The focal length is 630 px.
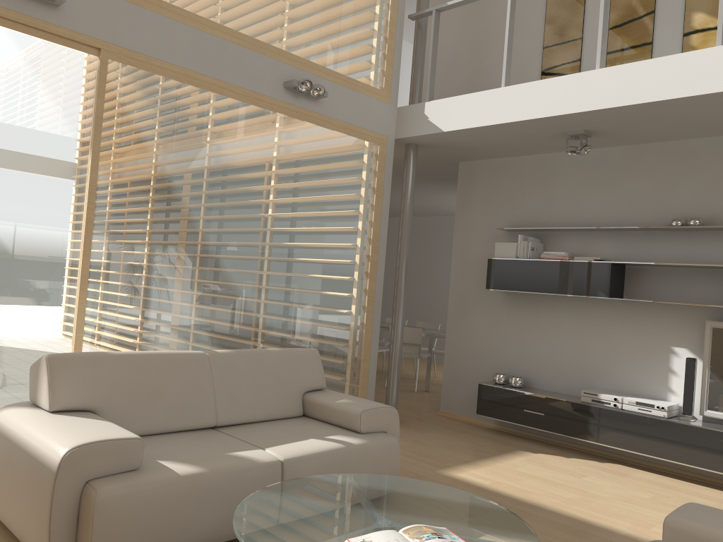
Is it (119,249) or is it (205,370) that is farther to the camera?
(119,249)

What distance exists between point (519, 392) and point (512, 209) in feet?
5.90

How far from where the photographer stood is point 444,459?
16.0 ft

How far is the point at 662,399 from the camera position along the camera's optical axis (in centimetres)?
511

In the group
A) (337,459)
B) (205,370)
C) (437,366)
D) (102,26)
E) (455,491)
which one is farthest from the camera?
(437,366)

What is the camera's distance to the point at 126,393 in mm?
3210

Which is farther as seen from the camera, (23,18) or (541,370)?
(541,370)

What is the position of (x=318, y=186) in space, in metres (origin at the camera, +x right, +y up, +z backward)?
(-0.36, 0.71, -5.26)

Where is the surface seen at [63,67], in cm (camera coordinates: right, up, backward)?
(-181, 124, -380)

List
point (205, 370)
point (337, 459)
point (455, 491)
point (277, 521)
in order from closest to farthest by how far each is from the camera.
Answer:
1. point (277, 521)
2. point (455, 491)
3. point (337, 459)
4. point (205, 370)

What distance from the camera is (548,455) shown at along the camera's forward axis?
5252 mm

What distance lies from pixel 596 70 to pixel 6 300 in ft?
13.8

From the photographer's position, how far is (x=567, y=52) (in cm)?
591

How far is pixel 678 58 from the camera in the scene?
4.15 meters

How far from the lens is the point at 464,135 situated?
5579mm

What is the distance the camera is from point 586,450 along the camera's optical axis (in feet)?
18.0

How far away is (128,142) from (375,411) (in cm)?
234

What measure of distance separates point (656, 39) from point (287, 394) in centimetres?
431

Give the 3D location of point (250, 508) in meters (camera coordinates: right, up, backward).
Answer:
(-0.45, -0.95, -2.51)

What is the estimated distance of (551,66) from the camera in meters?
6.02

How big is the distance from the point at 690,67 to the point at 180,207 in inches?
139

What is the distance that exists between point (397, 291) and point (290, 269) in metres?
1.32

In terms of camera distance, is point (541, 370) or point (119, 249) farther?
point (541, 370)
